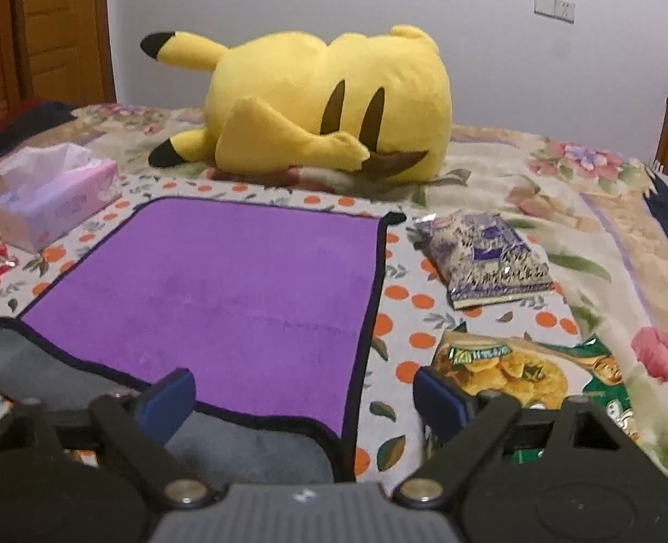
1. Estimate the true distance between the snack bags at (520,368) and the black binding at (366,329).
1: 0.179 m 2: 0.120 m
2
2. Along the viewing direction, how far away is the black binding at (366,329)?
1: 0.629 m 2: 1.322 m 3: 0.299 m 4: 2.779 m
3
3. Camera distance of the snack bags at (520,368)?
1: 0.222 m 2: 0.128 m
1
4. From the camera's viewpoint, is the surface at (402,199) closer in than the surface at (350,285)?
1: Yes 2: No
2
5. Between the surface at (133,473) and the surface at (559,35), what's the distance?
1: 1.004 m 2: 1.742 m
2
